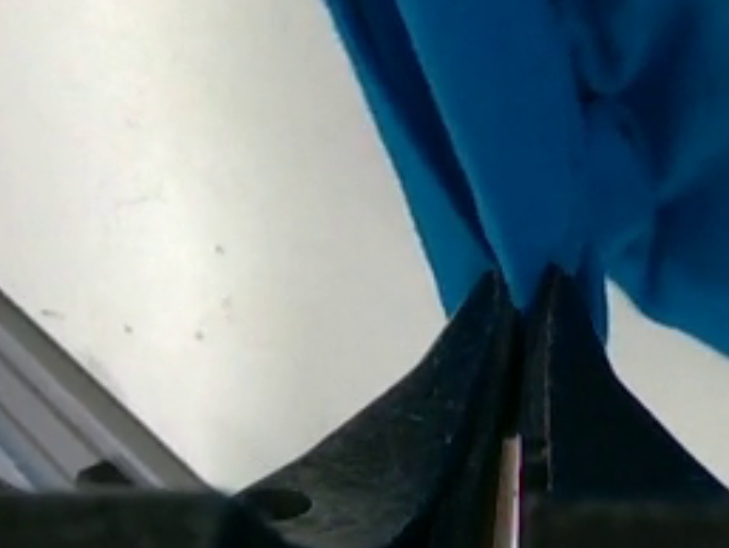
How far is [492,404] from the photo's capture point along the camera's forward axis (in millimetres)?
101

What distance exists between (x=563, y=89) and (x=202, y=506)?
0.122 meters

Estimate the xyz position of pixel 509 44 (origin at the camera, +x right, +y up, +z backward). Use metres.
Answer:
(0.019, 0.031, -0.146)

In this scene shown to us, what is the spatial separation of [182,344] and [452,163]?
0.194 meters

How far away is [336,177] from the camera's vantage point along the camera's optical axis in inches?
9.77

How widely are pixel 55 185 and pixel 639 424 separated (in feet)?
1.022

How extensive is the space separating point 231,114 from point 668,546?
0.822 feet

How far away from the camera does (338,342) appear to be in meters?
0.270

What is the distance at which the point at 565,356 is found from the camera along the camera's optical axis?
11.2 cm

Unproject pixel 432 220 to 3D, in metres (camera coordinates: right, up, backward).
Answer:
(0.010, 0.008, -0.164)

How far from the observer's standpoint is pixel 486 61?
0.477ft

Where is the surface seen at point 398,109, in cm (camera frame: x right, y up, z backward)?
(0.5, 2.4, -16.3)

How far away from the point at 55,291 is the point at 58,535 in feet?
1.255

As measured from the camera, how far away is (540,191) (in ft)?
0.477

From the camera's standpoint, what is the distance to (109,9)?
1.007 ft

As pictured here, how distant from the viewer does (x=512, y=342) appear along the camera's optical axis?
119 millimetres

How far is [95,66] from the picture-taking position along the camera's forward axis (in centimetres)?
32.6
